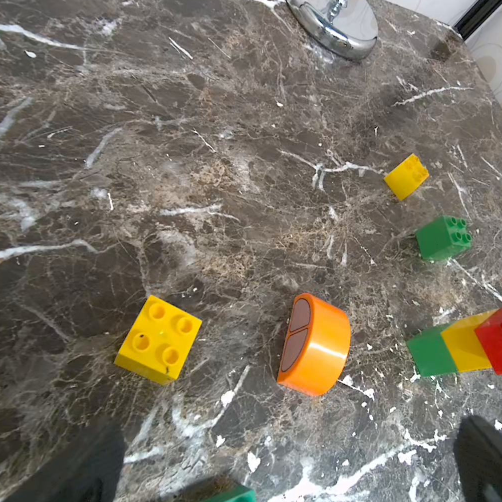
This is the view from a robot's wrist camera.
Along the tool's pointing axis, how far past the tip is the yellow square brick at (157, 338)? Measure in inches. Roughly is fine. Reply in plain English.
Along the tool axis, the yellow square brick at (157, 338) sits beyond the tool tip by 3 in.
Must the end effector translate rightward to align with the yellow square brick at (157, 338)?
No
